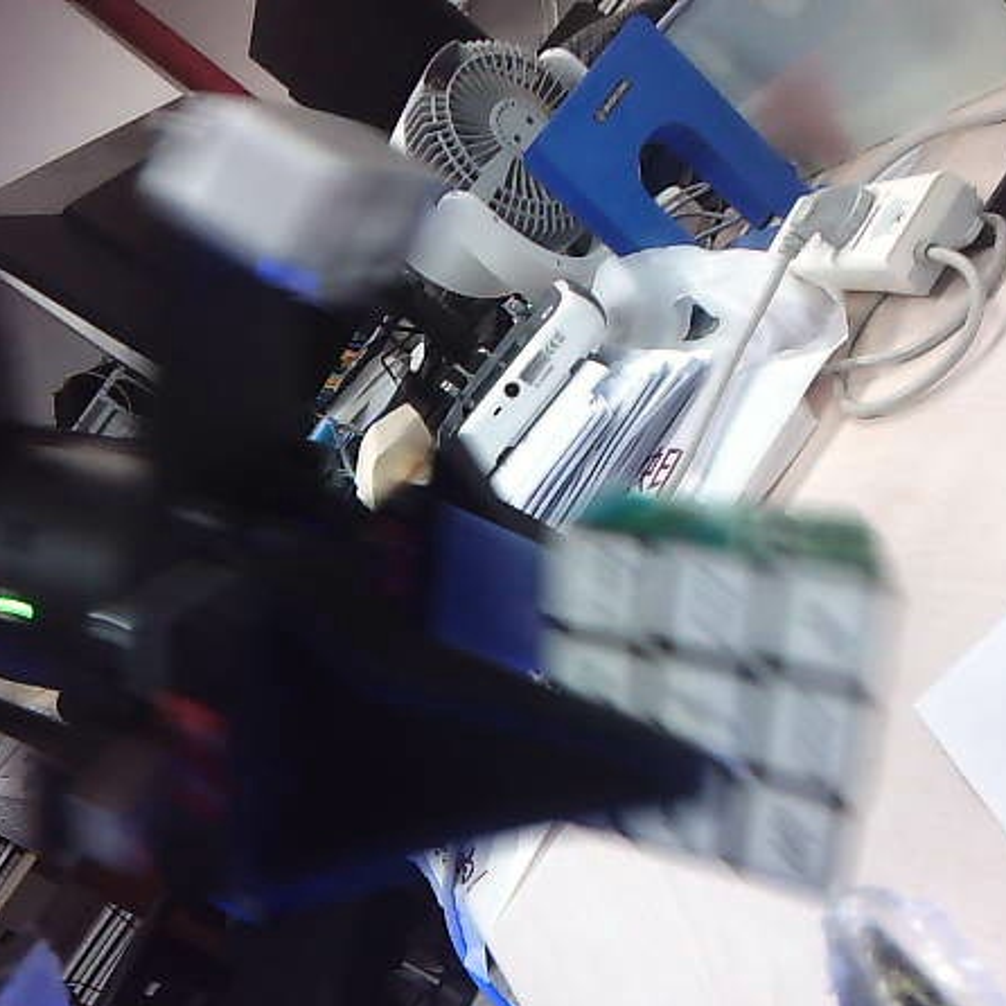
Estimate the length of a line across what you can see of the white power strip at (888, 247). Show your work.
Actual size ≈ 8.3 cm
Edge pixels: (846, 290), (958, 178)
Size in the image = √((958 - 846)² + (290 - 178)²) = 158 px
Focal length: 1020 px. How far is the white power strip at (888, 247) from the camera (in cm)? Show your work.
Distance from the camera = focal length · actual size / size in the image = 1020 · 8.3 / 158 = 53.6 cm
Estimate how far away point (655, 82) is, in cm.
77.9
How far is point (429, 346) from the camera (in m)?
1.394
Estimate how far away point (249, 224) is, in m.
0.163
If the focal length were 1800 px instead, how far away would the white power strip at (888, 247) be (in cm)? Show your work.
Distance from the camera = focal length · actual size / size in the image = 1800 · 8.3 / 158 = 94.6 cm
